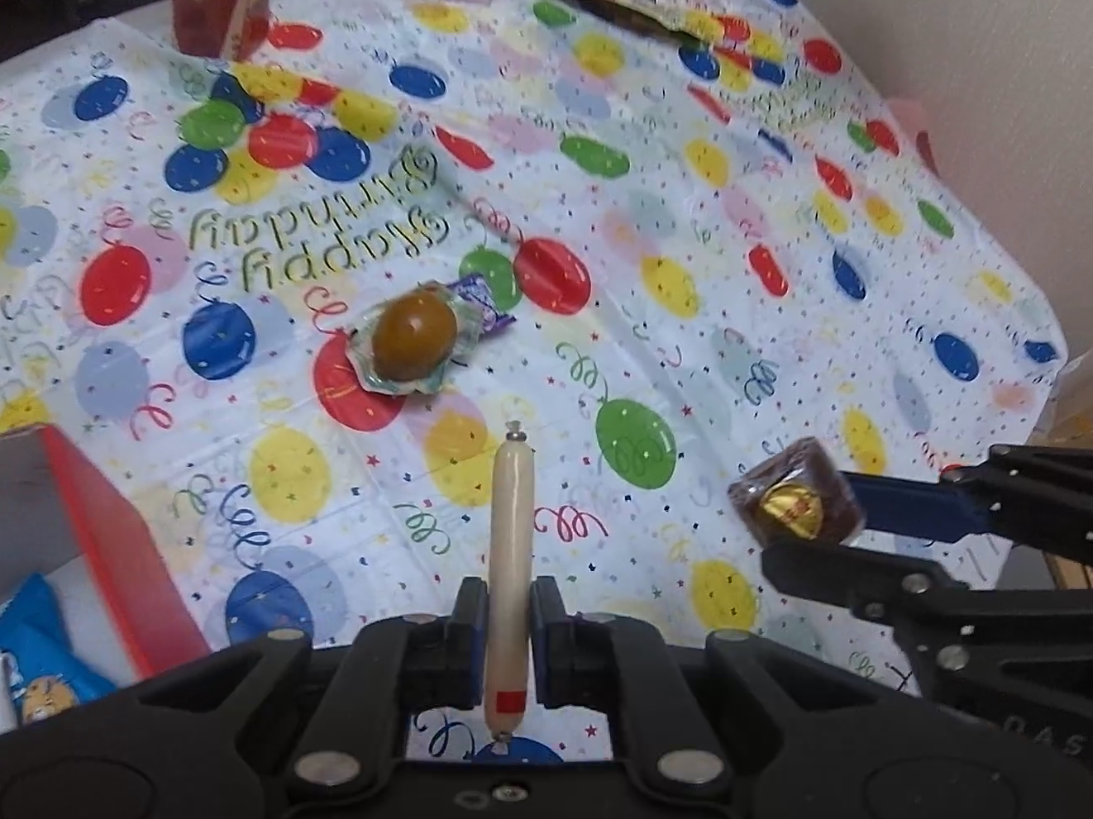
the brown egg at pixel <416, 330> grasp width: 1.8in
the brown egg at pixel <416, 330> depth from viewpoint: 10.9in
